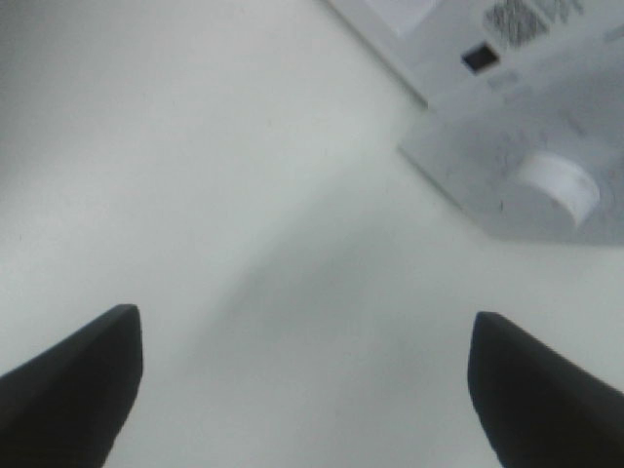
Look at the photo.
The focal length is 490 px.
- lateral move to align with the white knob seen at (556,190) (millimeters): right: 100
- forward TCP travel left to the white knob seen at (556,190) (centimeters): 8.5
